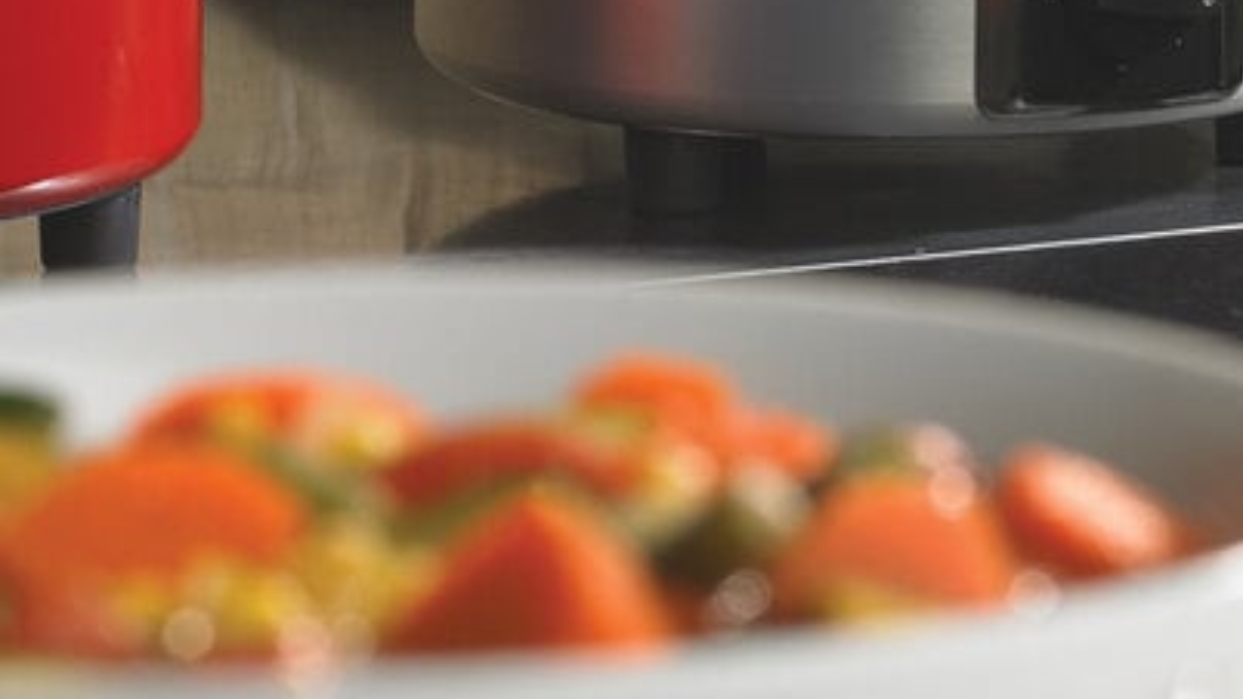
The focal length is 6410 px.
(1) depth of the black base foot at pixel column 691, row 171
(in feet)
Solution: ~5.7 ft.
